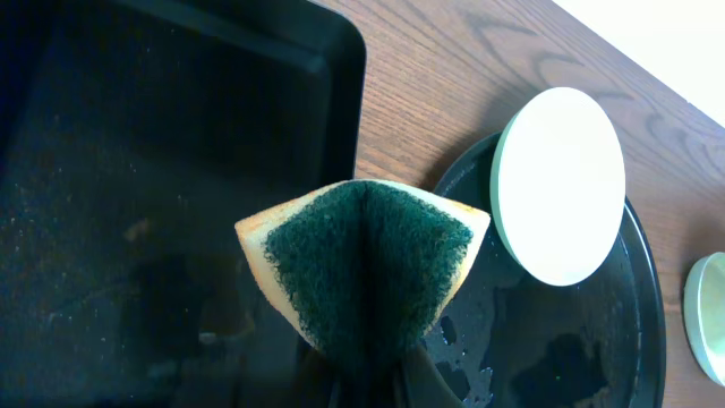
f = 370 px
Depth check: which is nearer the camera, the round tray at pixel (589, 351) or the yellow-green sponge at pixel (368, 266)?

I'd say the yellow-green sponge.

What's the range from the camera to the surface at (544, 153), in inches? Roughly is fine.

Approximately 15 in.

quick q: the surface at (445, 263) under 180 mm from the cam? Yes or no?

yes

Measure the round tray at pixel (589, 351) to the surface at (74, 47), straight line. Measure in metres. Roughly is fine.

My estimate is 0.50 m.

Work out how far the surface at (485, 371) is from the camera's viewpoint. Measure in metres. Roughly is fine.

I'd estimate 0.31 m.

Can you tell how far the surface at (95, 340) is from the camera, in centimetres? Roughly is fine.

19 cm from the camera.

